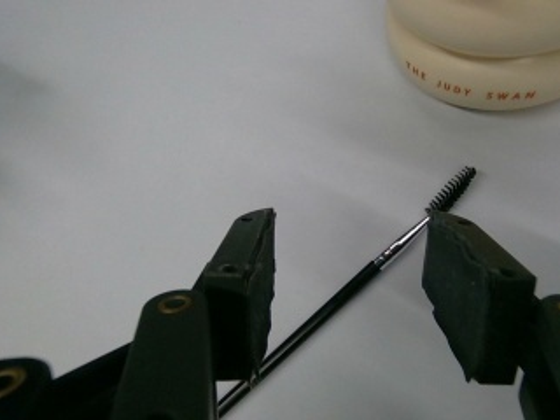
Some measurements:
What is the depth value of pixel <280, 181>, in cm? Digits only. 19.0
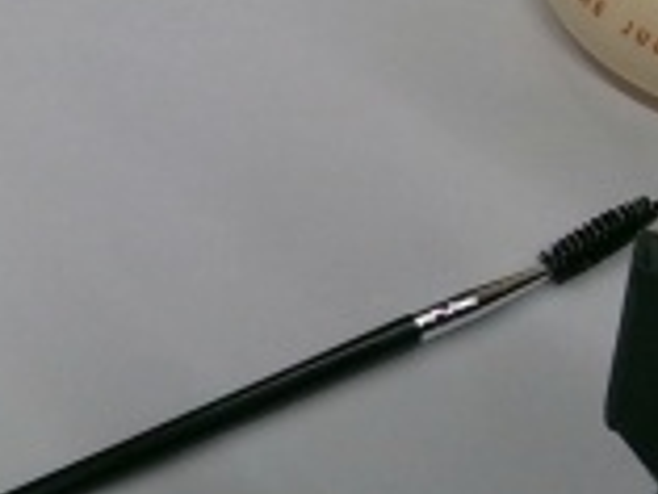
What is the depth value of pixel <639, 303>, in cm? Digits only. 9.8
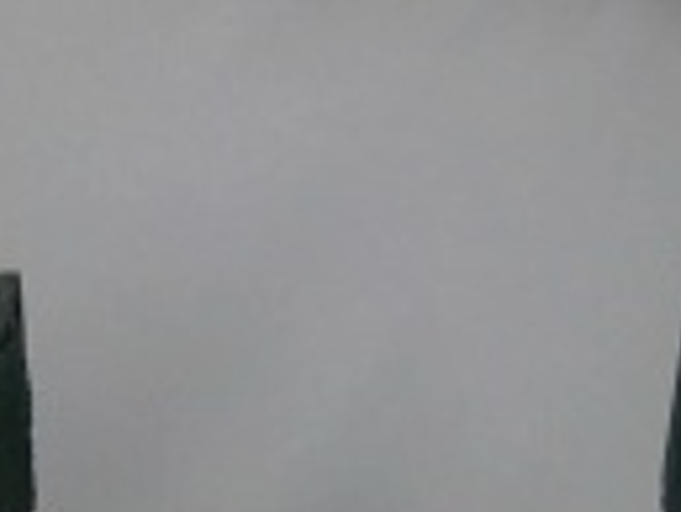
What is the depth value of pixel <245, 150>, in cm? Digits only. 26.5
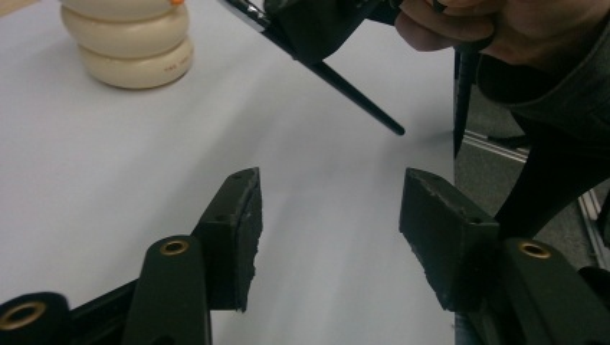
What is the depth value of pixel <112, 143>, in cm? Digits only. 25.5
